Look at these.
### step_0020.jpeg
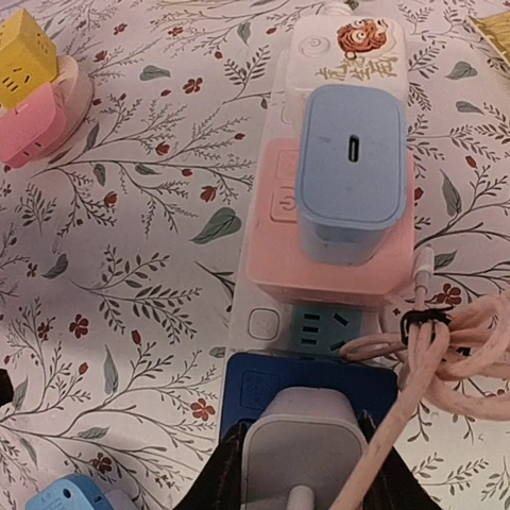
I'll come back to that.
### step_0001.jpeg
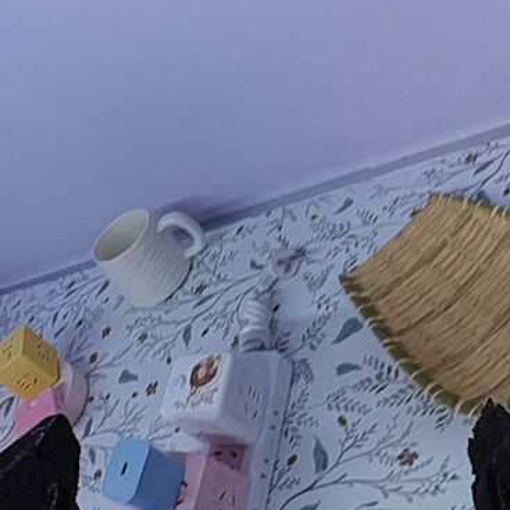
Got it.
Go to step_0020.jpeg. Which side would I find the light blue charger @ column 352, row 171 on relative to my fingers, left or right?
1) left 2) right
2
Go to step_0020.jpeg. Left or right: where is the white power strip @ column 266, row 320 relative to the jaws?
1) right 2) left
2
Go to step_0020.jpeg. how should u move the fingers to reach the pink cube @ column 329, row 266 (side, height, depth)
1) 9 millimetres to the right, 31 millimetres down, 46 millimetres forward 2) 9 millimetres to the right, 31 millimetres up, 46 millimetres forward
2
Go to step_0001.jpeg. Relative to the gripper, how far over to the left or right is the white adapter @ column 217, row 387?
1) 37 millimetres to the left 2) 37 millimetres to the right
1
